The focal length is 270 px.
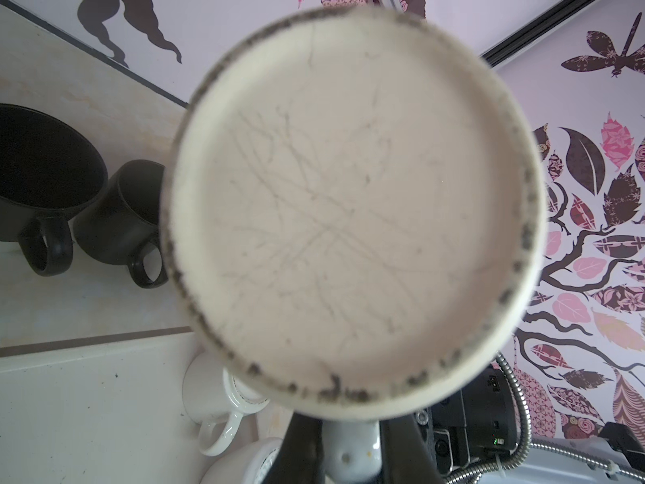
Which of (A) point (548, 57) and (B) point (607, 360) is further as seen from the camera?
(A) point (548, 57)

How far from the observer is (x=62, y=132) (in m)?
0.264

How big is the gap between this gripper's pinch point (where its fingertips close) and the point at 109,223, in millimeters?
310

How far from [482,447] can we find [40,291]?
41.3 centimetres

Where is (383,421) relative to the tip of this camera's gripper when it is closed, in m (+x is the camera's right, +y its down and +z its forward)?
(0.006, -0.008, -0.033)

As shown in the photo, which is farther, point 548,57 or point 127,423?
point 548,57

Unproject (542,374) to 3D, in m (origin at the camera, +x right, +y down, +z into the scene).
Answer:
(0.481, 0.271, 0.556)

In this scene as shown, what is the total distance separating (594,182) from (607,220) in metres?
0.083

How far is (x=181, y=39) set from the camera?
48.8 centimetres

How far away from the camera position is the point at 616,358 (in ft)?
1.616

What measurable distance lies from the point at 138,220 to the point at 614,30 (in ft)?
3.247

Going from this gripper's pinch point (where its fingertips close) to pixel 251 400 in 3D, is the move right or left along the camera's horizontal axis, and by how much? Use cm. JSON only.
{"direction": "left", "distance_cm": 8.7}

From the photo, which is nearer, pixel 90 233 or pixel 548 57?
pixel 90 233

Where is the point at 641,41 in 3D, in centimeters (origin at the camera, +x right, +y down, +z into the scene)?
(70.3, -41.2, 51.0)

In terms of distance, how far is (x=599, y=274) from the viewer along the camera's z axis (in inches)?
20.36

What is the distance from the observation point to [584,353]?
0.520m

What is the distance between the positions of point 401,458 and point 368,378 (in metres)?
0.017

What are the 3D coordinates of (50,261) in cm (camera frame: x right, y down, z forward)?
(-21.7, 1.4, 24.0)

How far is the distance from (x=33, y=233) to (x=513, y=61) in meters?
0.951

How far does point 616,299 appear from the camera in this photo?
49.9cm

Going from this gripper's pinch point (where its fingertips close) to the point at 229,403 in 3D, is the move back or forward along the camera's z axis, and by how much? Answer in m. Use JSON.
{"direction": "forward", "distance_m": 0.214}

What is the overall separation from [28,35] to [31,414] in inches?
16.33

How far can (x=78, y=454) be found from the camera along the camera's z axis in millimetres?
266

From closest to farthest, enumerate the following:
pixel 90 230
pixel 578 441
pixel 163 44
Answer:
pixel 578 441 → pixel 90 230 → pixel 163 44

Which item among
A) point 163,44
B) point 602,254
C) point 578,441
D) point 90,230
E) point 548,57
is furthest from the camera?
point 548,57

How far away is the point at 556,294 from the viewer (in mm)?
555

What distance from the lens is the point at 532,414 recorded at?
0.561 m
